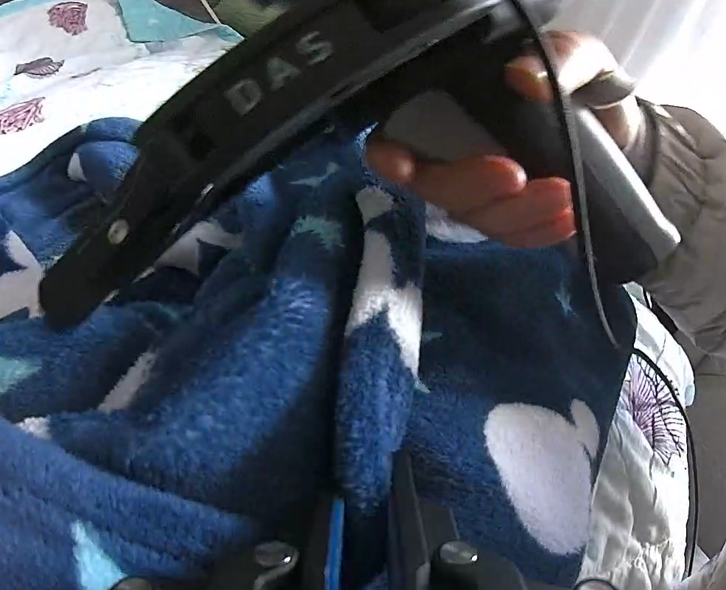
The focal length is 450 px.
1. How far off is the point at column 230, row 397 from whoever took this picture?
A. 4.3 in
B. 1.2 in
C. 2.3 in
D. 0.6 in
A.
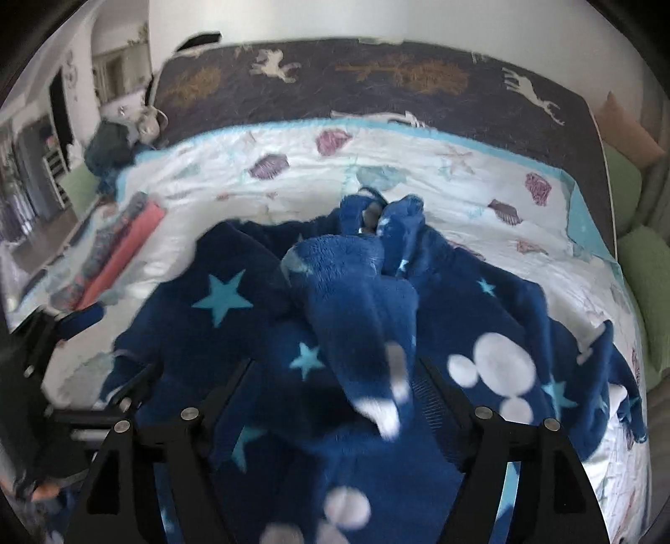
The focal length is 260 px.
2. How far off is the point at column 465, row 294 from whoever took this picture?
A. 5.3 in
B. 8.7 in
B.
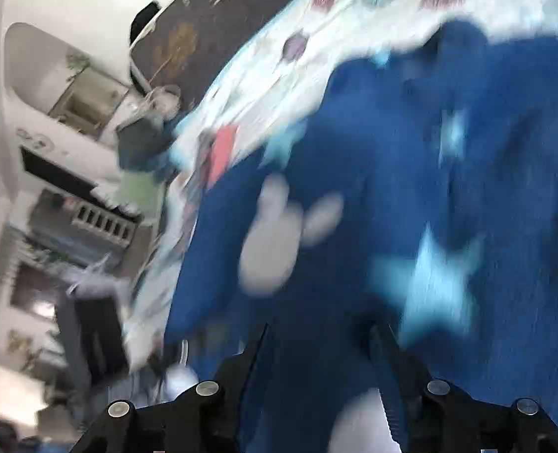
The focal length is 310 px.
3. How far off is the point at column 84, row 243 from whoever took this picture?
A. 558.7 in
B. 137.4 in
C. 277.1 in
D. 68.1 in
B.
